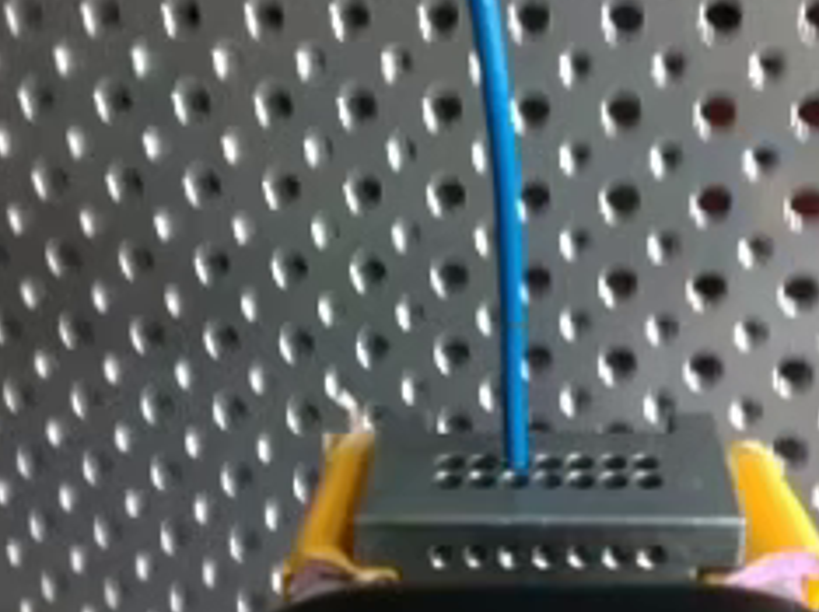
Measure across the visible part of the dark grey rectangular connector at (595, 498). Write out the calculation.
Real span: about 3.9 cm
Edge pixels: (365, 498), (733, 498)
Apparent span = 733 - 365 = 368 px
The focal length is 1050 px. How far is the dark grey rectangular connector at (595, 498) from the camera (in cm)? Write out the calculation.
Depth = focal length * real span / apparent span = 1050 * 3.9 / 368 = 11.1 cm
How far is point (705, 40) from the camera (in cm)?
22.0
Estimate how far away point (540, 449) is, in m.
0.12
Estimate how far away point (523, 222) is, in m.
0.24
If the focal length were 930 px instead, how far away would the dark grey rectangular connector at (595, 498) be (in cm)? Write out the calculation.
Depth = focal length * real span / apparent span = 930 * 3.9 / 368 = 9.9 cm
